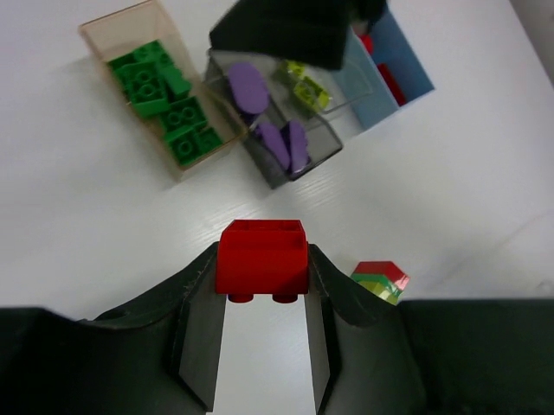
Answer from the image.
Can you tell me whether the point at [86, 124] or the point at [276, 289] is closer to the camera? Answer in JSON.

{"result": "point at [276, 289]"}

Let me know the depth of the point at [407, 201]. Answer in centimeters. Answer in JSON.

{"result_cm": 47.4}

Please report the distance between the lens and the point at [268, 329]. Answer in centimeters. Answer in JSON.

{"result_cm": 37.6}

